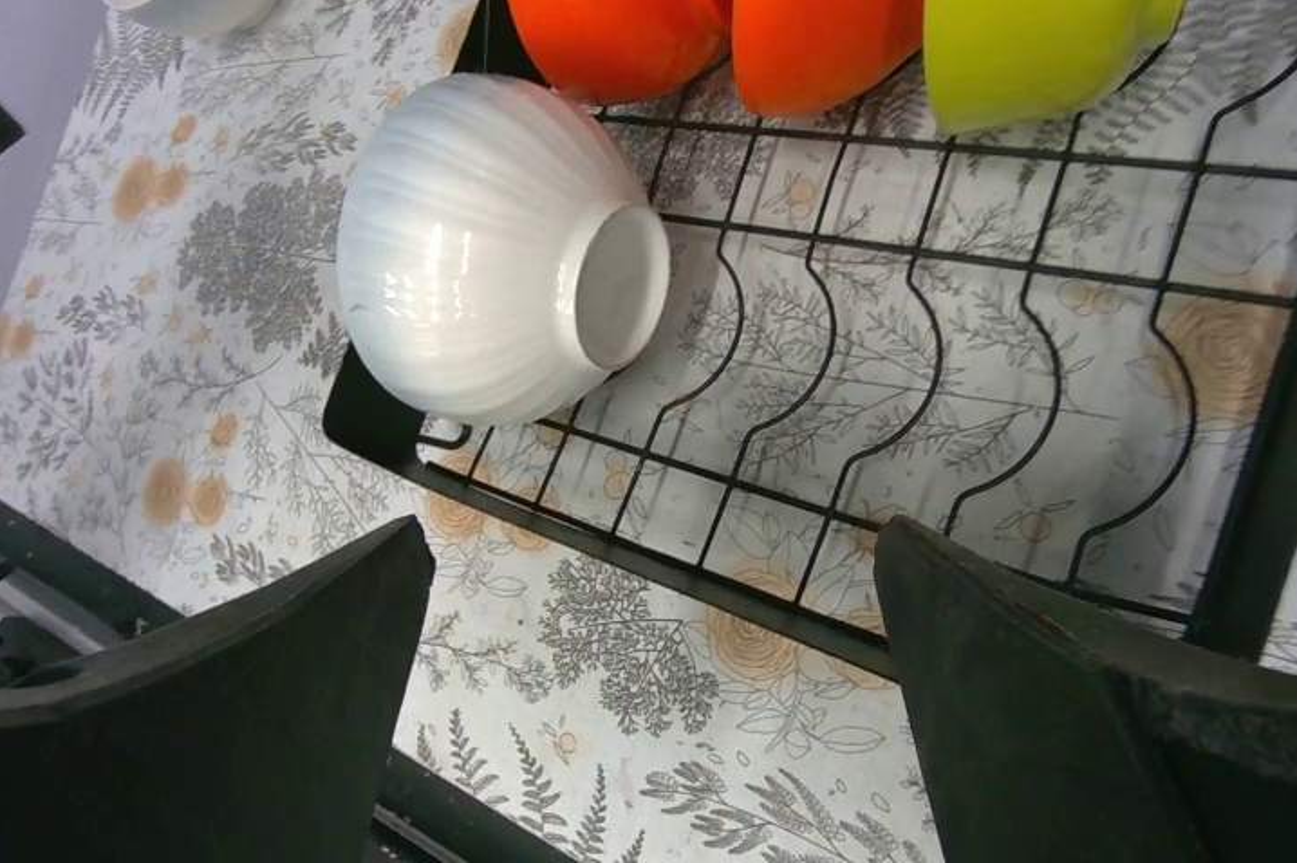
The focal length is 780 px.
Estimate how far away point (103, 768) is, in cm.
6.3
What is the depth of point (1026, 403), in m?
0.25
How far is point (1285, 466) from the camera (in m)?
0.18
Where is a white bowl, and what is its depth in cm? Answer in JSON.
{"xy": [501, 226], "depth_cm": 21.8}
